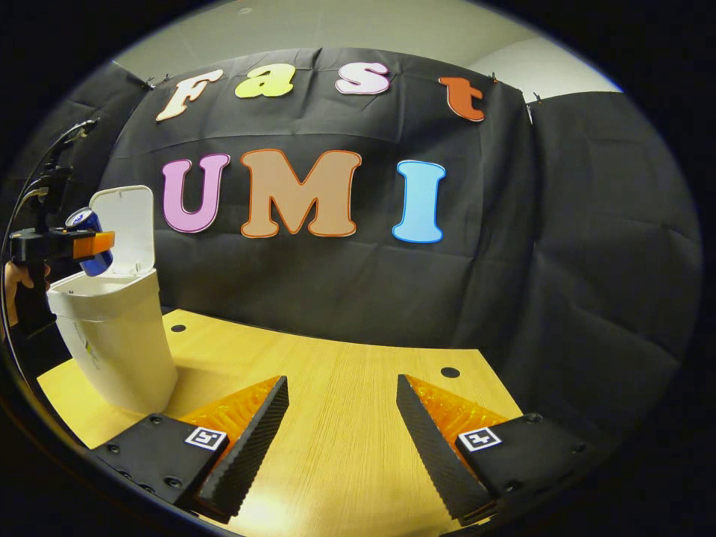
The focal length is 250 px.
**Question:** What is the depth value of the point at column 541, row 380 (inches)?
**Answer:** 22.1

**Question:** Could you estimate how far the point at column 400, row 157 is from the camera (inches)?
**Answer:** 24.4

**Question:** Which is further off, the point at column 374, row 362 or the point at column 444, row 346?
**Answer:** point at column 444, row 346

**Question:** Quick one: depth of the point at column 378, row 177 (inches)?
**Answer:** 24.5

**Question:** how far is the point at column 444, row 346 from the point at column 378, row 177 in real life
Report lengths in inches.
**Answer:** 24.0

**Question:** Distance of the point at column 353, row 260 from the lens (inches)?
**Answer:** 25.8

